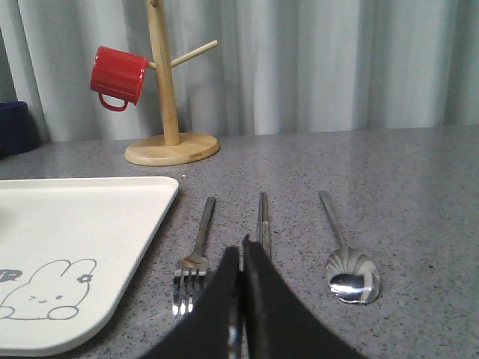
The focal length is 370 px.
**Question:** What planar move lines the claw up with the spoon, no forward motion? In centimeters, please.
**Answer:** right by 7.7, down by 9.1

**Question:** What is the projected distance from the fingertips to the tray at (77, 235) along the approach direction? In centimeters, please.
**Answer:** 21.0

**Question:** sideways move needed to align with the tray? In centimeters, please.
**Answer:** left by 15.7

**Question:** How far should the end effector advance along its axis to be level with the spoon? In centimeters, please.
**Answer:** 11.8

